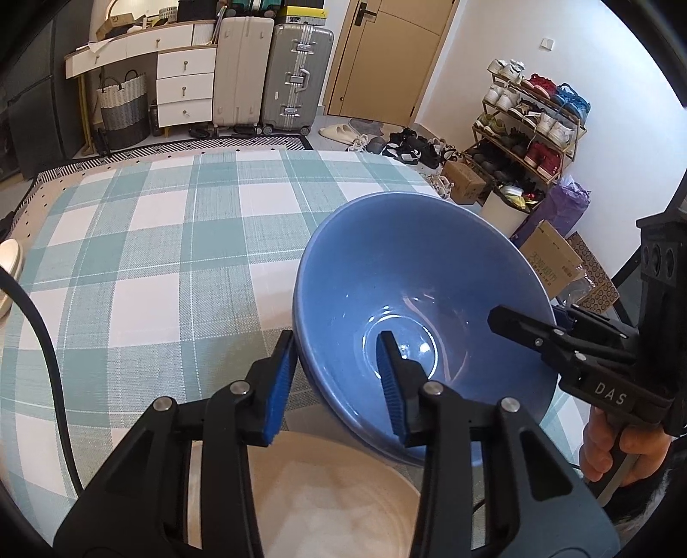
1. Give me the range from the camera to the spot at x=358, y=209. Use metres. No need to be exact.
0.17 m
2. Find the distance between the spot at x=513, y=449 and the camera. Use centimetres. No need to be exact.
5 cm
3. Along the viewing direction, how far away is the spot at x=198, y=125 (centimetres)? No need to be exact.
165 cm
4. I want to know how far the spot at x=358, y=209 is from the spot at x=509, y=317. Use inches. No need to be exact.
5 in
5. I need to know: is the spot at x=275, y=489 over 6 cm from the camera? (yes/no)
yes
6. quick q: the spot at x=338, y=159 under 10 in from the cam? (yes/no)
no
